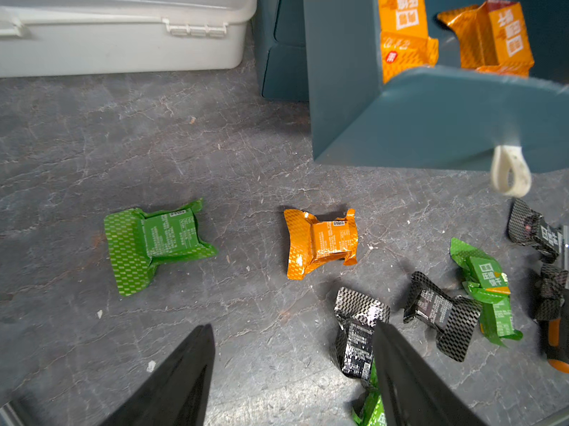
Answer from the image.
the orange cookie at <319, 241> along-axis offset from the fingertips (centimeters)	14.2
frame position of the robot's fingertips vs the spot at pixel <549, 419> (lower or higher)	higher
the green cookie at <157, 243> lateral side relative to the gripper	left
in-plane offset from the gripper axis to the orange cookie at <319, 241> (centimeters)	right by 3.2, down by 5.3
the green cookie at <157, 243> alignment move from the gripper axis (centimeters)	left by 11.6, down by 3.3
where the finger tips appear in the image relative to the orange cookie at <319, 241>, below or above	below
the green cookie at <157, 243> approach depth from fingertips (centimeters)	11.0
